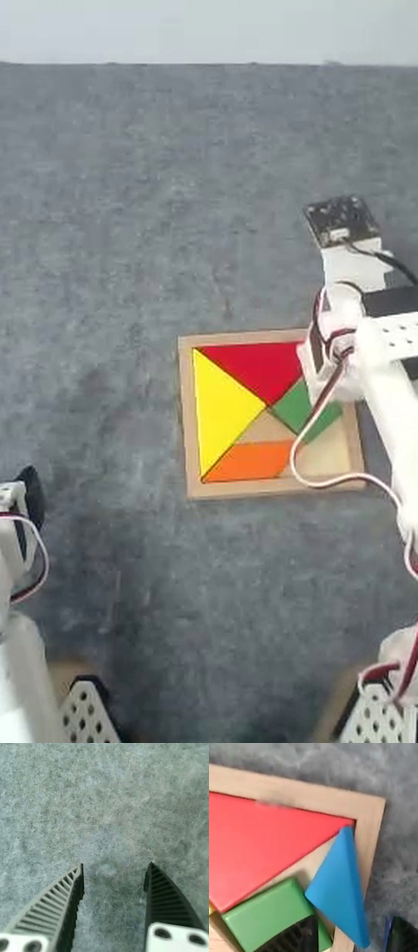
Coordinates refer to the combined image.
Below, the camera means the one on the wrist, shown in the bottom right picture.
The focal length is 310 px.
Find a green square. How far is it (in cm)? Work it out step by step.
Pixel: (266, 911)
Opposite edges: (234, 935), (303, 892)
Size in the image = √((303 − 234)² + (935 − 892)²) = 81 px
True size ≈ 3.6 cm
Distance from the camera = focal length × true size / size in the image = 310 × 3.6 / 81 = 13.8 cm
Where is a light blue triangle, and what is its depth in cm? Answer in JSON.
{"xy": [340, 888], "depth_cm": 11.9}
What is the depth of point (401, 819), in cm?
13.3
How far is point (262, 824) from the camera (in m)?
0.122
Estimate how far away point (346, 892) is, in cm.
11.8
